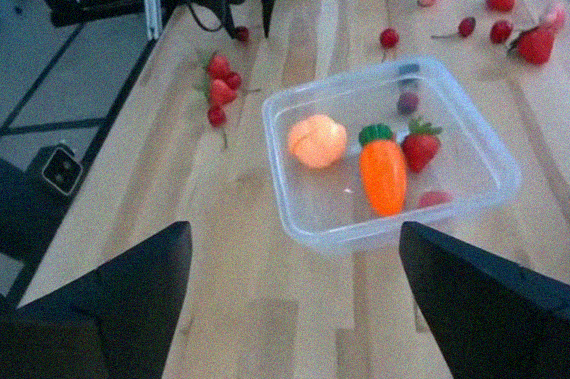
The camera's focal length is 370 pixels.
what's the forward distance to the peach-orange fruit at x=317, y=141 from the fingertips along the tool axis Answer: 23.1 centimetres
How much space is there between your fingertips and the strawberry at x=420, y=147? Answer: 25.1 centimetres
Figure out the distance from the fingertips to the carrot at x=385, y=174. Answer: 21.7 centimetres
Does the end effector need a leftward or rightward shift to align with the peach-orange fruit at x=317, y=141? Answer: Right
